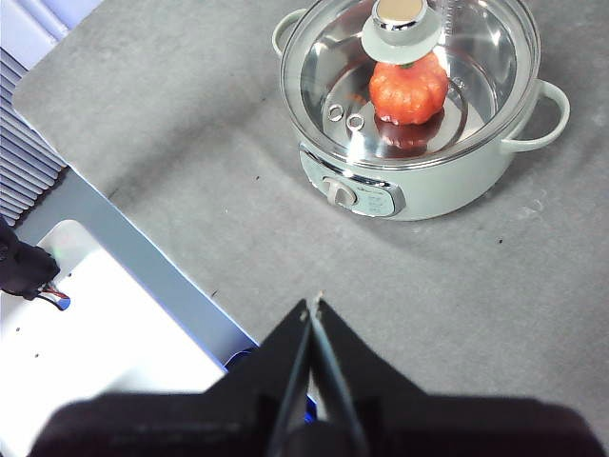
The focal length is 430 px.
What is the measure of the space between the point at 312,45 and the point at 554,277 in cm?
34.9

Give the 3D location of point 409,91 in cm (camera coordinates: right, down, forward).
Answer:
(9.9, -13.7, 43.5)

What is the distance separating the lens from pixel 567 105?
38.2 cm

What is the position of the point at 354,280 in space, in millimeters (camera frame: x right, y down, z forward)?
(48, 60, 481)

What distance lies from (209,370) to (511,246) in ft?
1.162

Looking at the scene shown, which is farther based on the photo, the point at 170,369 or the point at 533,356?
the point at 170,369

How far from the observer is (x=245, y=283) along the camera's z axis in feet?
1.662

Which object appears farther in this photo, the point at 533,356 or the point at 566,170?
the point at 566,170

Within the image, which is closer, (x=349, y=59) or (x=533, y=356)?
(x=533, y=356)

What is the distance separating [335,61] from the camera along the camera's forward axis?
0.499 m

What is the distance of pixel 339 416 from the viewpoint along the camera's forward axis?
0.087 metres

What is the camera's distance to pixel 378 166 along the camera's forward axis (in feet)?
1.234

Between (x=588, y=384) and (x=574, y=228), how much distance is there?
0.154 m

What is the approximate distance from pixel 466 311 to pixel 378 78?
10.21 inches

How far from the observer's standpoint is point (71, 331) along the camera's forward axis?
0.526m

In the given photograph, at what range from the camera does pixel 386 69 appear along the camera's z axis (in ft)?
1.444

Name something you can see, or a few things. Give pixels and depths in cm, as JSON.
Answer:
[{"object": "ribbed orange pumpkin", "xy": [408, 88], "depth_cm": 43.4}]

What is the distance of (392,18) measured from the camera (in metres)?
0.355
